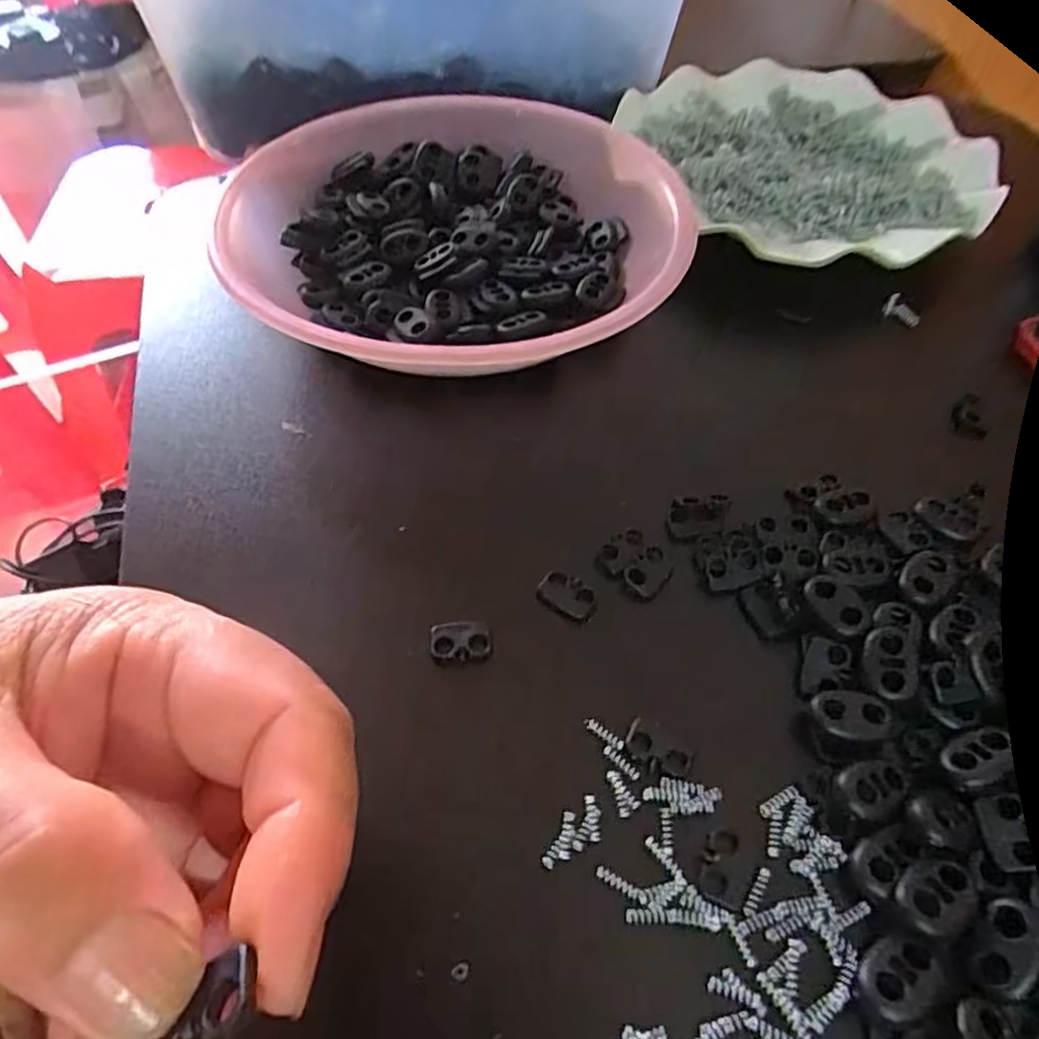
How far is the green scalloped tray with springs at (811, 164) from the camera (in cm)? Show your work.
Edge pixels: (612, 124), (1000, 169)
Real size ≈ 19.5 cm
Apparent size = √((1000 − 612)² + (169 − 124)²) = 391 px
Focal length ≈ 710 px
Distance = focal length × real size / apparent size = 710 × 19.5 / 391 = 35.4 cm
